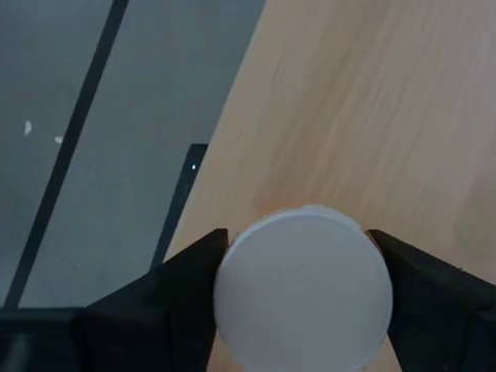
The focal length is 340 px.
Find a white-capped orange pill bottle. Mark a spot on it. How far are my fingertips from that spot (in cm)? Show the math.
Where the fingertips would meet: at (303, 247), depth ≈ 11.0 cm
White-capped orange pill bottle: at (303, 286), depth ≈ 8.2 cm
Ahead = object depth − fingertip depth = 8.2 − 11.0 = -2.8 cm
Right of the fingertips ≈ -0.2 cm
Down from the fingertips ≈ 0.5 cm
Distance = √(ahead² + right² + down²) = √((-2.8)² + (-0.2)² + 0.5²) = 2.9 cm
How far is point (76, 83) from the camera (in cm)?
113.7
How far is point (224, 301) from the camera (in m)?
0.083
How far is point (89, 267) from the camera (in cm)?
113.5
